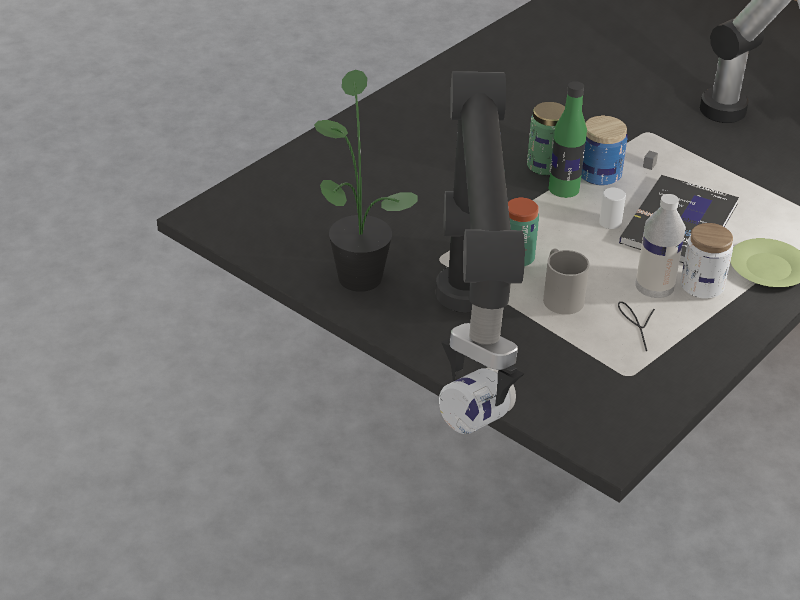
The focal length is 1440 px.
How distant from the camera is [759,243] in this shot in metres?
2.648

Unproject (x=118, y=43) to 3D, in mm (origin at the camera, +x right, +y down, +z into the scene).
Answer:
(-945, -861, 4827)

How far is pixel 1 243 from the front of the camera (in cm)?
396.2

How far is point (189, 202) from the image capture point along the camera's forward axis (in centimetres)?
272.6

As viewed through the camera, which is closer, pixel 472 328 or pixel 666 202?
pixel 472 328

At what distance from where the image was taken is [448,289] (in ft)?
8.155

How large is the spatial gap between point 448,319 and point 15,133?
7.711 feet

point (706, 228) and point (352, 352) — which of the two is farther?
point (352, 352)

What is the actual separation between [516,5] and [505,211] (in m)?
3.167

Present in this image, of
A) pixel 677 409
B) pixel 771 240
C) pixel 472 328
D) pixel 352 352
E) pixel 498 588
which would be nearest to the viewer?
pixel 472 328

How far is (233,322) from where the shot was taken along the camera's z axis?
3726 millimetres

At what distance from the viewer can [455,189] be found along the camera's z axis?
236.7cm

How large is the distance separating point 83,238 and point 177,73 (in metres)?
0.912

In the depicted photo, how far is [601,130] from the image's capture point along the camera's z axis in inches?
108.29

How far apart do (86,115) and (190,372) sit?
4.140ft

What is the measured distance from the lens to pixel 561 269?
2.519m

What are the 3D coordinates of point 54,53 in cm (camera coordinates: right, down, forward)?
(-114.5, -81.7, 476.6)
